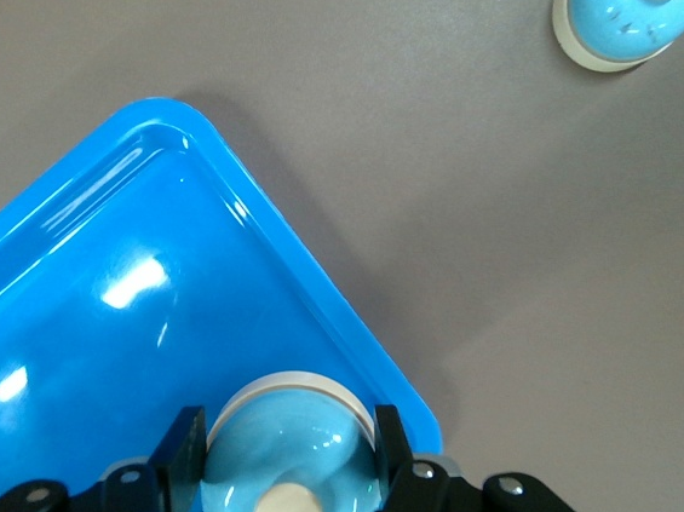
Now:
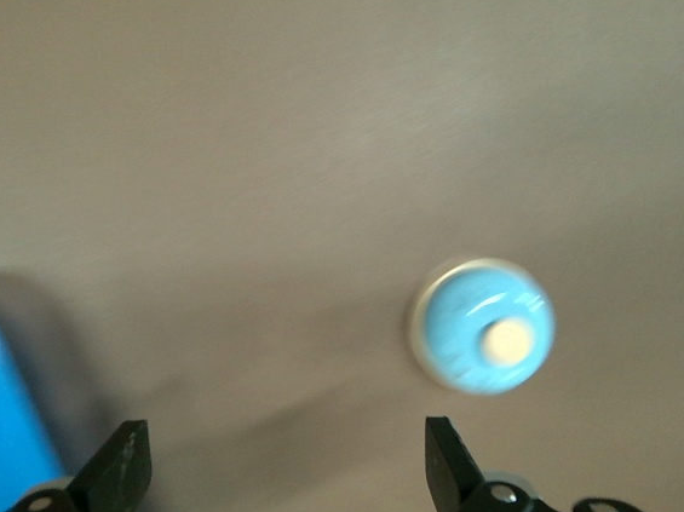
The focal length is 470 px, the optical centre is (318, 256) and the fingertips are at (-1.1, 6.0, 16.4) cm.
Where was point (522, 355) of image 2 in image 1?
out of view
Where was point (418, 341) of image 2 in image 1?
[568, 35]
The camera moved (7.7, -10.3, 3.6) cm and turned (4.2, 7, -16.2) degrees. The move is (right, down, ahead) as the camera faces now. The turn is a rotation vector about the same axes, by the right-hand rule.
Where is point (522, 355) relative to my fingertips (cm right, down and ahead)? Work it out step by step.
Same point in image 1: out of view, so can't triangulate
Depth by eye: about 20.1 cm
Right of the camera = (x - centre x) * depth / focal length = (522 - 318) * 20.1 / 470 = 8.7 cm
Down from the camera = (y - centre y) * depth / focal length = (355 - 256) * 20.1 / 470 = 4.2 cm
Offset = (right, down, depth) - fingertips = (8.7, 4.2, 20.1) - (-1.1, 6.0, 16.4) = (9.8, -1.8, 3.7) cm
Would the fingertips close on that exact spot? no
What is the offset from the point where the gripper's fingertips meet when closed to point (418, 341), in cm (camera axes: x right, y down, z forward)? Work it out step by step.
Same point in image 1: (568, 35)
Lens distortion: small
With the camera's turn undone = (568, 35) rotated by (-4.2, -7, 16.2) degrees = (536, 150)
Disparity in y = 150 - 341 = -191 px
Pixels from centre = 150 - 256 = -106 px
Depth = (focal length * move down - pixels from centre * move ahead) / disparity = (470 * (-10.3) - (-106) * 3.6) / (-191) = (-4841 - (-381.6)) / (-191) = -4459.4 / (-191) = 23.3 cm
Right of the camera = (x - centre x) * depth / focal length = (418 - 318) * 23.3 / 470 = 5.0 cm
Down from the camera = (y - centre y) * depth / focal length = (341 - 256) * 23.3 / 470 = 4.2 cm
Offset = (right, down, depth) - fingertips = (5.0, 4.2, 23.3) - (-1.1, 6.0, 16.4) = (6.1, -1.8, 6.9) cm
Would the fingertips close on that exact spot? no
